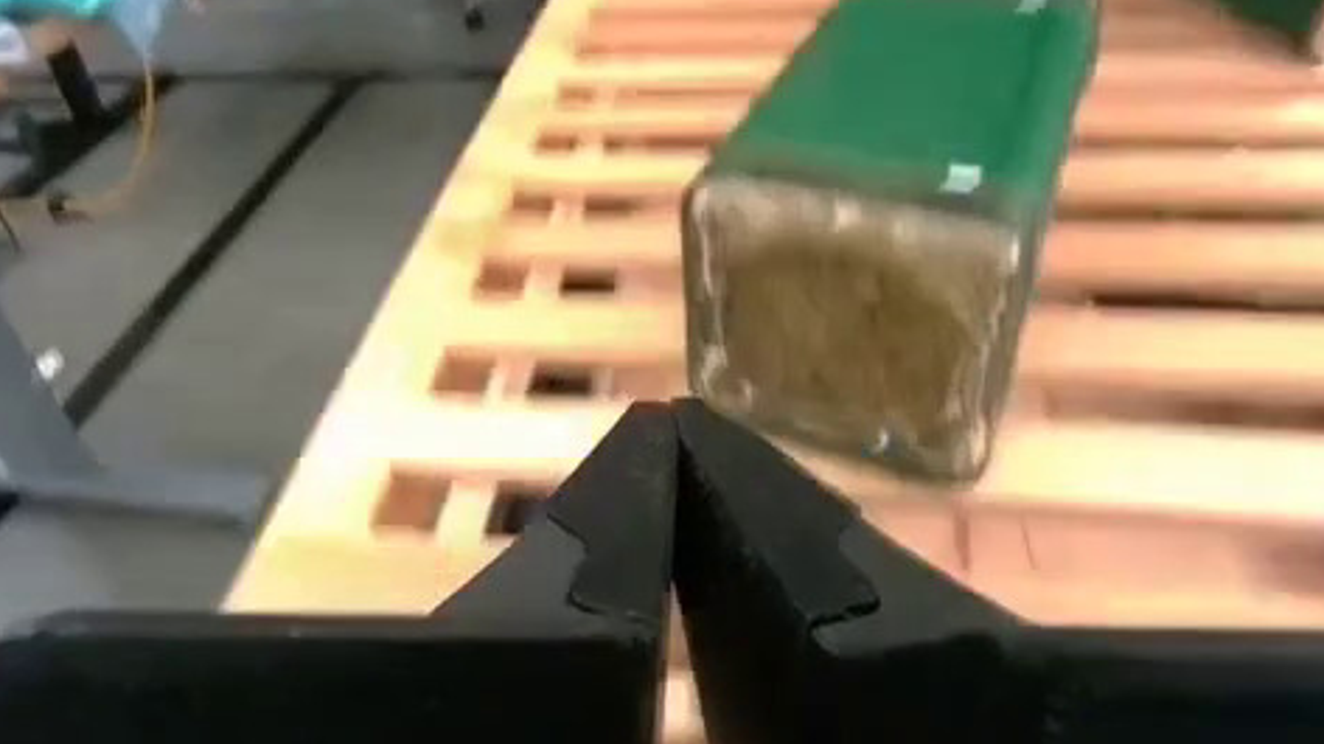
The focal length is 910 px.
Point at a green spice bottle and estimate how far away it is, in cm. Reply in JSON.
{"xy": [865, 206], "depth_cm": 11.8}
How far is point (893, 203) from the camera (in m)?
0.117
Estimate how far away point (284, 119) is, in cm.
253.5
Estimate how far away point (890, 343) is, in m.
0.121
